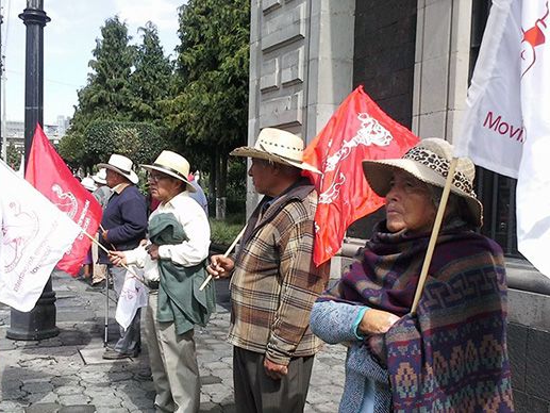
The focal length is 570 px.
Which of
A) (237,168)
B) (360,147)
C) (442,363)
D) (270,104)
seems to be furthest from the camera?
(237,168)

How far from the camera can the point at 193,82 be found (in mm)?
19831

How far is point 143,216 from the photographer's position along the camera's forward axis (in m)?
5.64

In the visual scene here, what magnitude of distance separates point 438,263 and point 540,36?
2.40ft

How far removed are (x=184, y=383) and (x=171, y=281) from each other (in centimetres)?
73

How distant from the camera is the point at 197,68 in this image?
20.3m

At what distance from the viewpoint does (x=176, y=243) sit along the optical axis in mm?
4106

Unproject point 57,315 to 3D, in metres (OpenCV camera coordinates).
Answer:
(-2.92, 1.47, 7.69)

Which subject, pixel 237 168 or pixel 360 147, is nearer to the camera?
pixel 360 147

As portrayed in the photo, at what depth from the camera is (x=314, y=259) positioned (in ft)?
9.73

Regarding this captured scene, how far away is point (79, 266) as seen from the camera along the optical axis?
5346 millimetres

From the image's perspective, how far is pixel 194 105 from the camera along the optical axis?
18.8m

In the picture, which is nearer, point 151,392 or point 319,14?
point 151,392

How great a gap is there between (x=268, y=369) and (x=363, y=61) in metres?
4.84

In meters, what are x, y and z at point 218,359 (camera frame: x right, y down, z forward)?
(-0.58, 1.57, 5.88)

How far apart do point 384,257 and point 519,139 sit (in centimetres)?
57

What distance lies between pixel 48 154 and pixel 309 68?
3.43 metres

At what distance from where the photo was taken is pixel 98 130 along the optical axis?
33510mm

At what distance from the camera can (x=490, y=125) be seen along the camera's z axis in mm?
1724

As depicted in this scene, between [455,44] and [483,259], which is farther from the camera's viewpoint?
[455,44]

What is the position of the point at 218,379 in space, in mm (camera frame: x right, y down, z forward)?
(-517, 1587, 5250)

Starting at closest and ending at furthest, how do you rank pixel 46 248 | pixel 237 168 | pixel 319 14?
pixel 46 248, pixel 319 14, pixel 237 168

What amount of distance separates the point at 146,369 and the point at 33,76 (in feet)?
11.7
